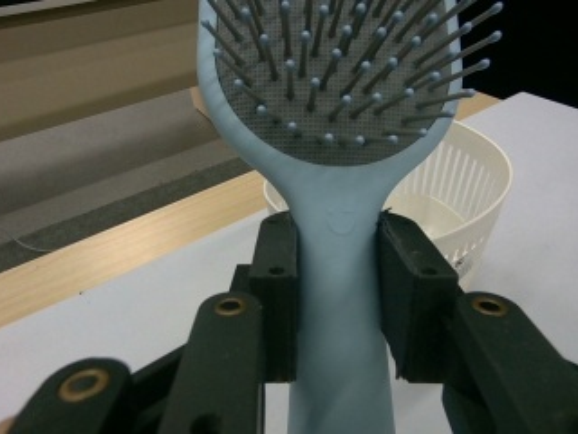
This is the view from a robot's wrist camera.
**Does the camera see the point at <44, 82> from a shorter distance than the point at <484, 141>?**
no

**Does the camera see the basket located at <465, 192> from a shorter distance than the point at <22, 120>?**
yes

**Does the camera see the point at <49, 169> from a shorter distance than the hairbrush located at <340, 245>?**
no

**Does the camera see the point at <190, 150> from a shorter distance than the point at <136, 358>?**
no

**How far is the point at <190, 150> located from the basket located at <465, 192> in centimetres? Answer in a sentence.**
From the point at <190, 150> to the basket located at <465, 192> it is 169.7 cm.

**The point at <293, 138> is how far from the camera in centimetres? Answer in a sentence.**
Relative to the camera, the point at <293, 138> sits at a depth of 8.5 cm.

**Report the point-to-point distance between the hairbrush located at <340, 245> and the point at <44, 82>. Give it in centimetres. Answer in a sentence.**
Taking depth into account, the hairbrush located at <340, 245> and the point at <44, 82> are 154.2 cm apart.

